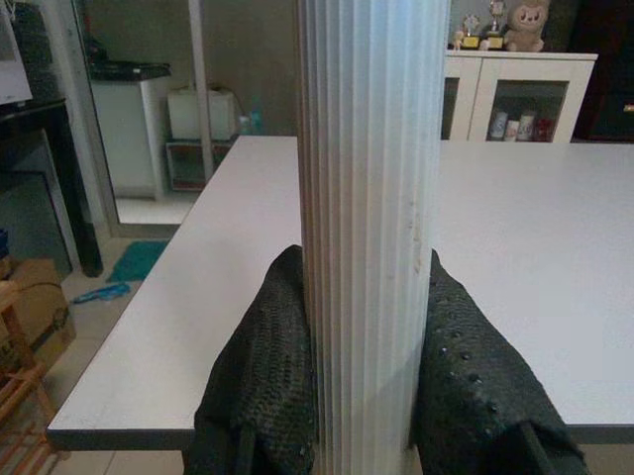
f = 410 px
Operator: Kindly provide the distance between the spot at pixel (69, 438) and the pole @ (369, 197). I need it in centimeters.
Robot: 24.3
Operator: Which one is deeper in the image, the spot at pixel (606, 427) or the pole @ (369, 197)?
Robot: spot at pixel (606, 427)
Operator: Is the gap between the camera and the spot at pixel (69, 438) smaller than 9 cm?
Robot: No
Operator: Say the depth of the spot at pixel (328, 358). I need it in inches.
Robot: 2.6
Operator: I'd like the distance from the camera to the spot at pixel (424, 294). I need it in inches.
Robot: 2.5
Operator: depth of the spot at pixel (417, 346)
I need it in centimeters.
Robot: 6.5
